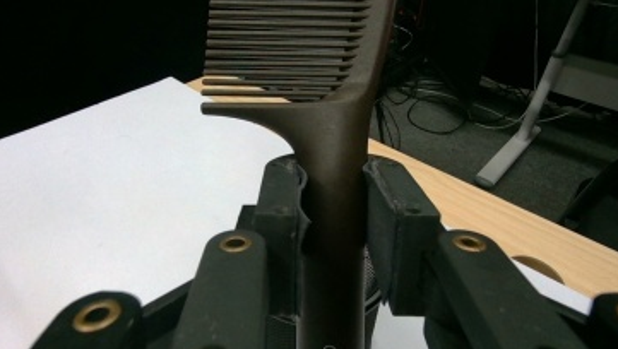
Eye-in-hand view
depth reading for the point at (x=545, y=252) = 35.4 cm
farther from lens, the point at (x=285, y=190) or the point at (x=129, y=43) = The point at (x=129, y=43)
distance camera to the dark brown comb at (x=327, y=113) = 9.5 cm
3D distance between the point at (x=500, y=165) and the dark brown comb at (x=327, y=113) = 150.7 cm
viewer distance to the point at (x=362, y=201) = 9.8 cm
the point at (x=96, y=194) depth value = 38.0 cm
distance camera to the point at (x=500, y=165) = 141.9 cm
